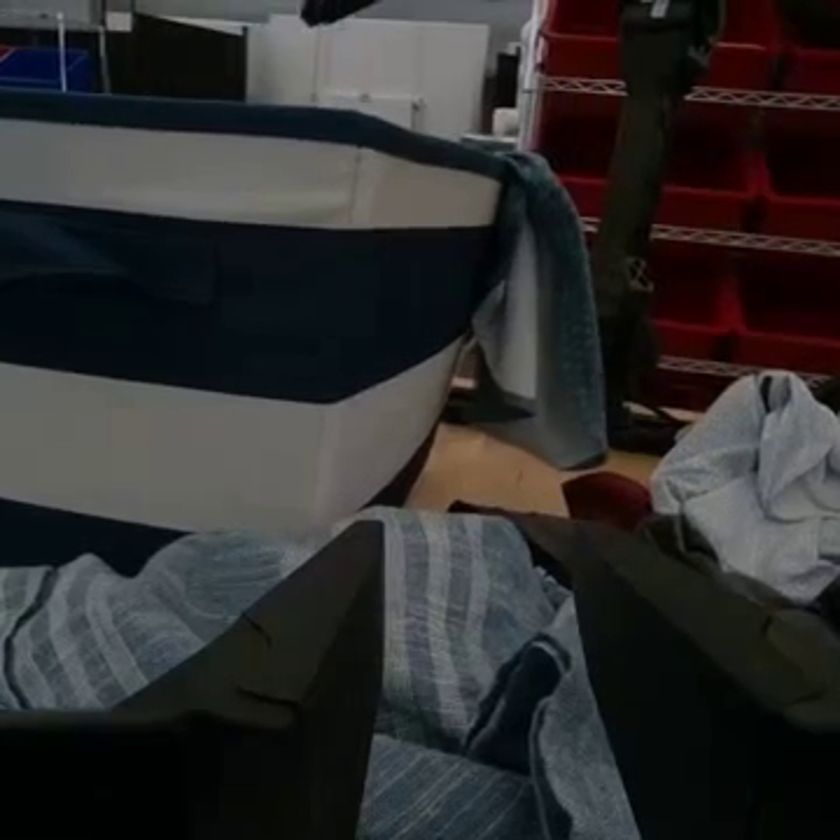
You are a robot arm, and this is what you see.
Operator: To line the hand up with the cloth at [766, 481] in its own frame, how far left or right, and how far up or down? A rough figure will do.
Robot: Move 22 centimeters to the right and 15 centimeters down.
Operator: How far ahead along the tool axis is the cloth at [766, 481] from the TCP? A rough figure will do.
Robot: Roughly 36 centimeters.
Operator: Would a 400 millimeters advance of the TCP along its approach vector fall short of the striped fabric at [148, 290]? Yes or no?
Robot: no
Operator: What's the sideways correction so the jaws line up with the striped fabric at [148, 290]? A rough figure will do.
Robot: That's 11 centimeters to the left.
